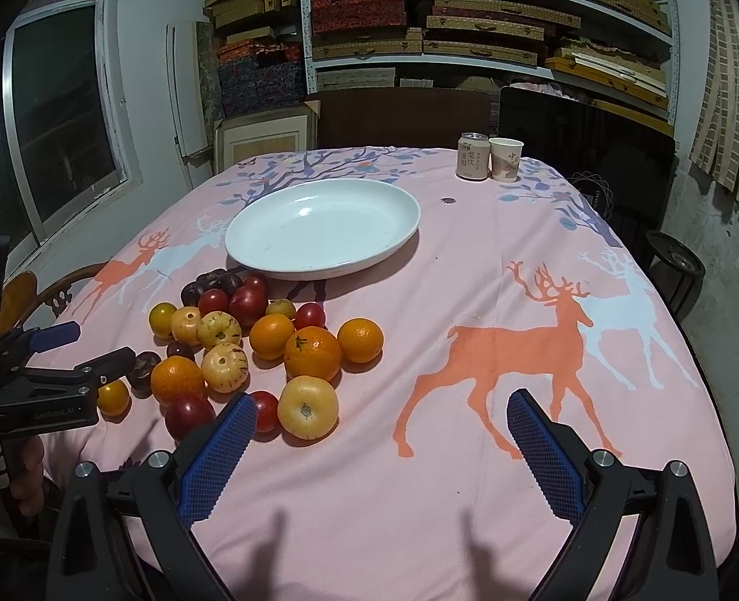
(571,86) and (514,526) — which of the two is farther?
(571,86)

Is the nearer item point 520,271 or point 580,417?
point 580,417

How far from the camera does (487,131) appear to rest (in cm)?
122.1

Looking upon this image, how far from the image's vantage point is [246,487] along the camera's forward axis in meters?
0.171

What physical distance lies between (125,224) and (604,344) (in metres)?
1.684

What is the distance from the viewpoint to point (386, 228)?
0.405m

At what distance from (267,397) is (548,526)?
21.0cm

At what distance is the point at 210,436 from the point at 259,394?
0.136 meters

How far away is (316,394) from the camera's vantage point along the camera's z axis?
195mm

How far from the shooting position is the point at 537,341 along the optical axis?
0.252m

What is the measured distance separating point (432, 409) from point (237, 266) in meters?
0.299

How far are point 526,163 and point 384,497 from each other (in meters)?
0.770

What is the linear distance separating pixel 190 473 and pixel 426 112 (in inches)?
60.19

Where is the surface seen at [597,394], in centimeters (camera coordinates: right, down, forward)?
(18.7, 7.7, 19.8)

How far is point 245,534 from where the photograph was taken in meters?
0.144

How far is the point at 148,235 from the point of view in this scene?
1.510 ft

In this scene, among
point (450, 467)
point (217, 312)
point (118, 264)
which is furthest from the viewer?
point (118, 264)

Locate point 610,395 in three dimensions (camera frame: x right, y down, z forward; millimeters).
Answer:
(200, 79, 193)

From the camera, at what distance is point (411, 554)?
13.4 centimetres

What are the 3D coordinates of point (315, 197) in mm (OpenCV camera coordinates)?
(-87, -166, 480)

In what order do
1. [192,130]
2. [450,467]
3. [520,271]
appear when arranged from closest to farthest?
[450,467]
[520,271]
[192,130]

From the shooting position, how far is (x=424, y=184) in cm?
54.8

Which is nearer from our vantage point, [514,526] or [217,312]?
[514,526]
